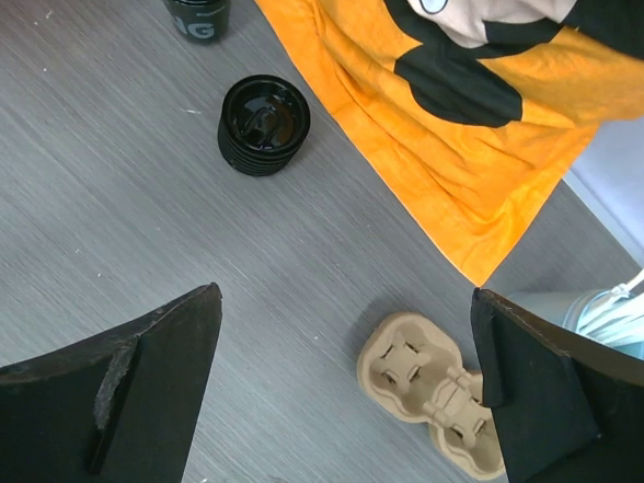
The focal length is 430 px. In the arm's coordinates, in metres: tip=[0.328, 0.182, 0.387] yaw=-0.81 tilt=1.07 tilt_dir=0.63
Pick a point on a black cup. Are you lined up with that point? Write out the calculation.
Black cup: pixel (264, 123)
Where the gripper would land if lowered straight down: (272, 315)
Offset right in the picture ≈ -0.023 m
Offset up in the picture ≈ 0.197 m
Picture right, in the arm's axes = (cos(yaw), sin(yaw)) = (cos(-0.81), sin(-0.81)) = (0.689, -0.724)
Picture up, in the arm's axes = (-sin(yaw), cos(yaw)) = (0.724, 0.689)
Move = offset right × picture right + offset up × picture up = -0.023 × (0.689, -0.724) + 0.197 × (0.724, 0.689) = (0.127, 0.152) m
Target = tip + move = (0.328, 0.182) + (0.127, 0.152) = (0.455, 0.334) m
Length of the move = √(0.127² + 0.152²) = 0.198 m
Lined up (within 0.02 m)? 0.198 ≥ 0.02, so no
